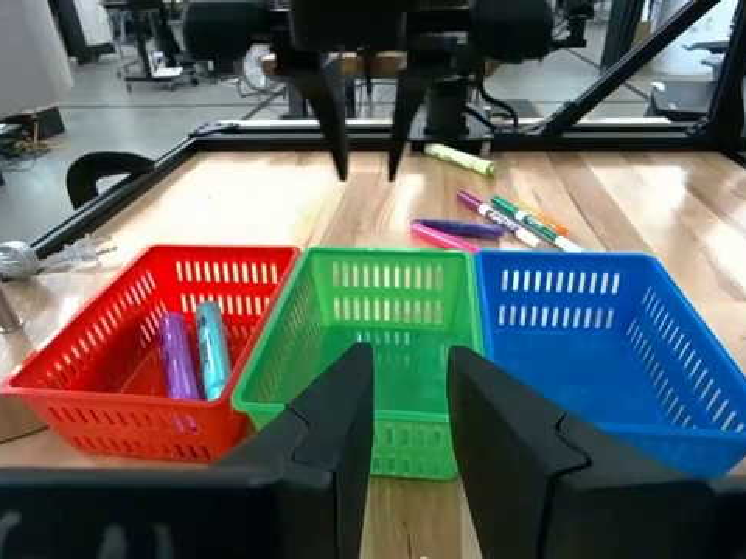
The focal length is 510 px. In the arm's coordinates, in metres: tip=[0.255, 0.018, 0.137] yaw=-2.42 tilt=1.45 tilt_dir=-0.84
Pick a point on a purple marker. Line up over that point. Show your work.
Purple marker: pixel (173, 356)
Going straight down, the gripper lands: below the image
Gap right in the image ≈ -0.138 m
Gap up in the image ≈ 0.163 m
Image right, in the arm's axes = (cos(yaw), sin(yaw)) = (cos(-2.42), sin(-2.42)) = (-0.751, -0.661)
Image up, in the arm's axes = (-sin(yaw), cos(yaw)) = (0.661, -0.751)
Move = gap right × image right + gap up × image up = -0.138 × (-0.751, -0.661) + 0.163 × (0.661, -0.751) = (0.211, -0.031) m
Target = tip + move = (0.255, 0.018) + (0.211, -0.031) = (0.466, -0.013) m
Length of the move = √(0.211² + (-0.031)²) = 0.213 m
Lined up before the move (within 0.02 m)? 0.213 ≥ 0.02, so no
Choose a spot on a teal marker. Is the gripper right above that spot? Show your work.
Teal marker: pixel (210, 345)
Going straight down, the gripper lands: below the image
Gap right in the image ≈ -0.116 m
Gap up in the image ≈ 0.170 m
Image right, in the arm's axes = (cos(yaw), sin(yaw)) = (cos(-2.42), sin(-2.42)) = (-0.751, -0.661)
Image up, in the arm's axes = (-sin(yaw), cos(yaw)) = (0.661, -0.751)
Move = gap right × image right + gap up × image up = -0.116 × (-0.751, -0.661) + 0.170 × (0.661, -0.751) = (0.199, -0.051) m
Target = tip + move = (0.255, 0.018) + (0.199, -0.051) = (0.454, -0.033) m
Length of the move = √(0.199² + (-0.051)²) = 0.205 m
Lined up (within 0.02 m)? 0.205 ≥ 0.02, so no
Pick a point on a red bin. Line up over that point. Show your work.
Red bin: pixel (128, 365)
Going straight down, the gripper lands: below the image
Gap right in the image ≈ -0.177 m
Gap up in the image ≈ 0.179 m
Image right, in the arm's axes = (cos(yaw), sin(yaw)) = (cos(-2.42), sin(-2.42)) = (-0.751, -0.661)
Image up, in the arm's axes = (-sin(yaw), cos(yaw)) = (0.661, -0.751)
Move = gap right × image right + gap up × image up = -0.177 × (-0.751, -0.661) + 0.179 × (0.661, -0.751) = (0.251, -0.017) m
Target = tip + move = (0.255, 0.018) + (0.251, -0.017) = (0.506, 0.001) m
Length of the move = √(0.251² + (-0.017)²) = 0.252 m
Lined up before the move (within 0.02 m)? 0.252 ≥ 0.02, so no
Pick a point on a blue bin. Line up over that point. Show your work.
Blue bin: pixel (619, 350)
Going straight down, the gripper lands: below the image
Gap right in the image ≈ 0.145 m
Gap up in the image ≈ 0.184 m
Image right, in the arm's axes = (cos(yaw), sin(yaw)) = (cos(-2.42), sin(-2.42)) = (-0.751, -0.661)
Image up, in the arm's axes = (-sin(yaw), cos(yaw)) = (0.661, -0.751)
Move = gap right × image right + gap up × image up = 0.145 × (-0.751, -0.661) + 0.184 × (0.661, -0.751) = (0.013, -0.234) m
Target = tip + move = (0.255, 0.018) + (0.013, -0.234) = (0.268, -0.216) m
Length of the move = √(0.013² + (-0.234)²) = 0.234 m
Lined up before the move (within 0.02 m)? 0.234 ≥ 0.02, so no
